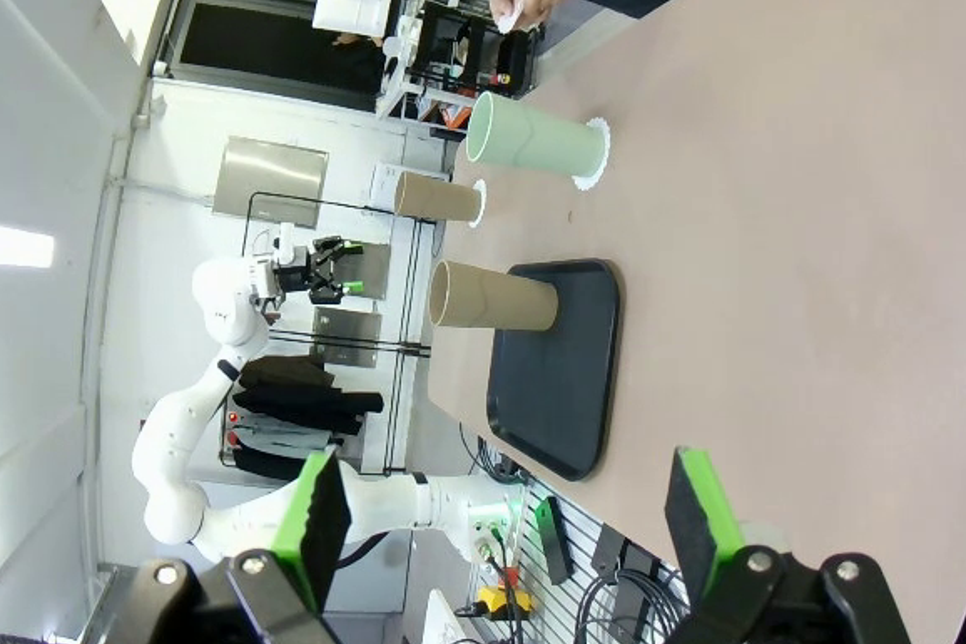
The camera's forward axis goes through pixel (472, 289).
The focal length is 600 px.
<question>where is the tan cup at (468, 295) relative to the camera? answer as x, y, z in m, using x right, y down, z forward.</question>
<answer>[-0.006, -0.003, 0.741]</answer>
